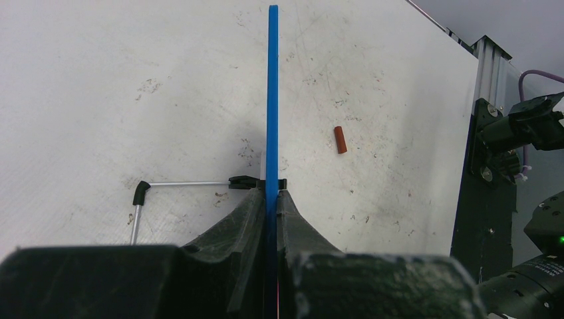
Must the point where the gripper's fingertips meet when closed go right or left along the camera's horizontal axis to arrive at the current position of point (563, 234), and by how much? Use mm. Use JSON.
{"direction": "right", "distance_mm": 247}

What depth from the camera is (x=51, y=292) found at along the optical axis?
1.22 inches

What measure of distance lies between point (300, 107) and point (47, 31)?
0.319 metres

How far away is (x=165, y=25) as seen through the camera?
0.382 m

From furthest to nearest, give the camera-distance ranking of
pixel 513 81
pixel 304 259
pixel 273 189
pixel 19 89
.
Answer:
pixel 513 81
pixel 19 89
pixel 273 189
pixel 304 259

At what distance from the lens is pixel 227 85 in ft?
1.274

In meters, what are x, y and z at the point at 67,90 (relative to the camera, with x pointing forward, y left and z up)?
(0.312, 0.233, 0.080)

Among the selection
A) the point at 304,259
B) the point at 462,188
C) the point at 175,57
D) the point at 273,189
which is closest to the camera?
the point at 304,259

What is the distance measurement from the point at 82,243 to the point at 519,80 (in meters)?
0.929

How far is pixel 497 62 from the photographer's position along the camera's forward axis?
0.687 metres

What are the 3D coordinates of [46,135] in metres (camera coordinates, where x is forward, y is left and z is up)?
(0.291, 0.239, 0.029)

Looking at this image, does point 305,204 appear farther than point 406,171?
No

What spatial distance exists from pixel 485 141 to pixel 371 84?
253mm

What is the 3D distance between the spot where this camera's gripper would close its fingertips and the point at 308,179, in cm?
24.5

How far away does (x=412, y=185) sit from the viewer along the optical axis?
45.9 centimetres

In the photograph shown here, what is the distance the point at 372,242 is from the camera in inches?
15.64

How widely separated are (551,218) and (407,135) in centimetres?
25.1

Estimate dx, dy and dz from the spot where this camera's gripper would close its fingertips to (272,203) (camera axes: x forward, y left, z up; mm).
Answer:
(-20, -1, -1)

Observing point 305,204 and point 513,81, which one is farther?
point 513,81

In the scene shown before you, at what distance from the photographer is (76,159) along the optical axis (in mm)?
294

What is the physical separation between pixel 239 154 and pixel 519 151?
0.607 m

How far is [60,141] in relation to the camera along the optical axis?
294mm

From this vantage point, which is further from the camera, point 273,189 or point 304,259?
point 273,189

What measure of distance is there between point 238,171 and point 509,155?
1.793 ft

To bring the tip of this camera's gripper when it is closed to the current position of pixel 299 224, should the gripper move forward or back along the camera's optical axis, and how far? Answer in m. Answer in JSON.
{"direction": "back", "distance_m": 0.055}

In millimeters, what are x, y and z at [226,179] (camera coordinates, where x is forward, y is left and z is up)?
(348, 65, -19)

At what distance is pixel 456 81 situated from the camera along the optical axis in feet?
1.956
